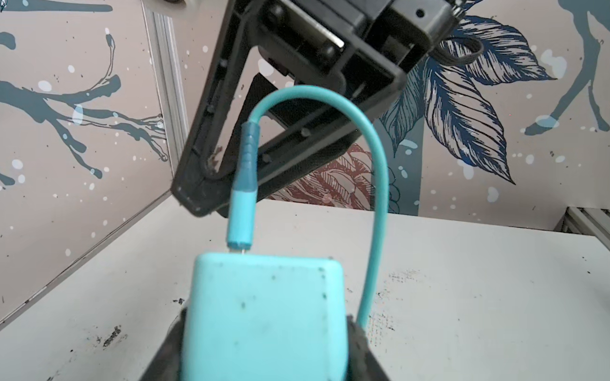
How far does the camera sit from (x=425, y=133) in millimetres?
580

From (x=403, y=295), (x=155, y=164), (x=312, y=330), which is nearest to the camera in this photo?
(x=312, y=330)

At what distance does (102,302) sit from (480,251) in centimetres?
51.0

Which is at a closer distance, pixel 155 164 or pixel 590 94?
pixel 590 94

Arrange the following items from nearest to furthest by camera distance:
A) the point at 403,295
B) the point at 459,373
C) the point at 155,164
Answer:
1. the point at 459,373
2. the point at 403,295
3. the point at 155,164

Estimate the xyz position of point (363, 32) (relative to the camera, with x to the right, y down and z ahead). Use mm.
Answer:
(19, -49, 103)

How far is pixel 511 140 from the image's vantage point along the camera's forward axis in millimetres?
556

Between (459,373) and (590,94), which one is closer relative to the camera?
(459,373)

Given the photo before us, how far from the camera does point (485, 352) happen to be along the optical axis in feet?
1.162

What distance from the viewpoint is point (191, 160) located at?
0.348ft

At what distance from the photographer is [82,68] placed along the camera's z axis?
46.3 cm

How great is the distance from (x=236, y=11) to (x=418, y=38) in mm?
60

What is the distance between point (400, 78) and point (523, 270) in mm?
451

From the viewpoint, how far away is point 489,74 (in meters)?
0.519

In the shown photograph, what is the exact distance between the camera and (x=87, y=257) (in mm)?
492

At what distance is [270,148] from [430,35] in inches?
2.38

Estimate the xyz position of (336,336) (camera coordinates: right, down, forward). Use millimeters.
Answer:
(7, 32, 82)

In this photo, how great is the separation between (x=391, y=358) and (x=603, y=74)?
475mm

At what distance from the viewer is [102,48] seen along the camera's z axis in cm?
49.3

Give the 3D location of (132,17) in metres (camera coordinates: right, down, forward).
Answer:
(-0.333, -0.312, 0.543)

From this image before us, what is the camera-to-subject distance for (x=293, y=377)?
7.8cm

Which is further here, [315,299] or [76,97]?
[76,97]

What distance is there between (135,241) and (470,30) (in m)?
0.613
